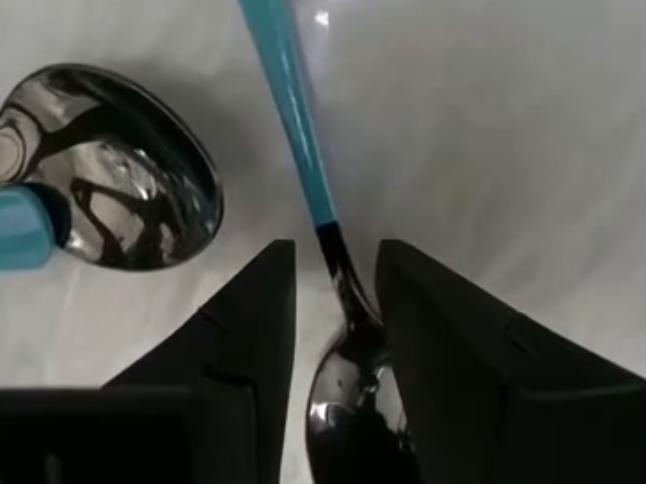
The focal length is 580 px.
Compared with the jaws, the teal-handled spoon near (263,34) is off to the left.
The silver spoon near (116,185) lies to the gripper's left.
